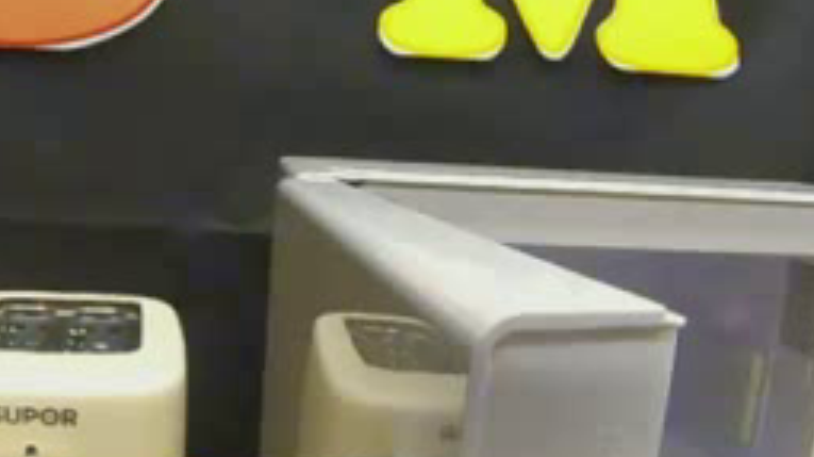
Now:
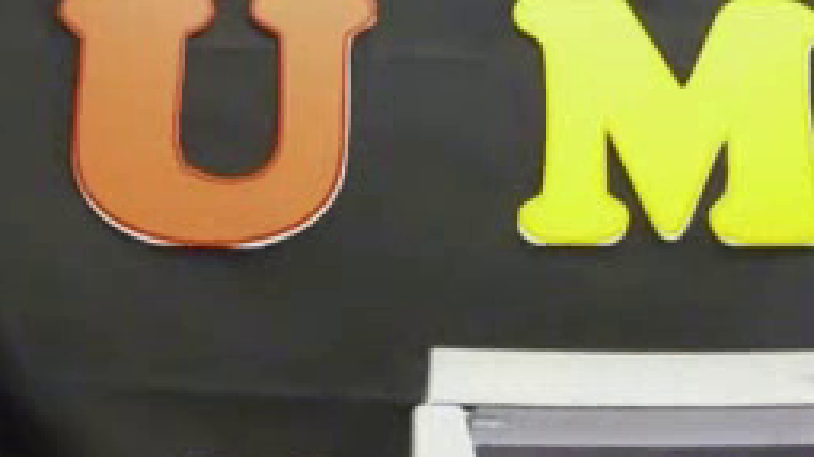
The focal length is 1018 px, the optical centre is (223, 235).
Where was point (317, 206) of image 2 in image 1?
[145, 2]
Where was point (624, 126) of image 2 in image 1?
out of view
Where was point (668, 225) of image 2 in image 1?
[550, 42]
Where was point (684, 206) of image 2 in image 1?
[568, 23]
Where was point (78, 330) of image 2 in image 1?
out of view
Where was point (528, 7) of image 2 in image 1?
out of view
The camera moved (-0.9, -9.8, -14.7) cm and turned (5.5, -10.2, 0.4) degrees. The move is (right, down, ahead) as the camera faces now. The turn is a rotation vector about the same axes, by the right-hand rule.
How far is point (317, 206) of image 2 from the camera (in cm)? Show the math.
Same point in image 1: (145, 2)
Lens distortion: too large to triangulate
Depth by eye ≈ 97.3 cm
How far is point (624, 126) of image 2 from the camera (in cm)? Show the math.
Same point in image 1: out of view, so can't triangulate
Depth by eye ≈ 95.6 cm
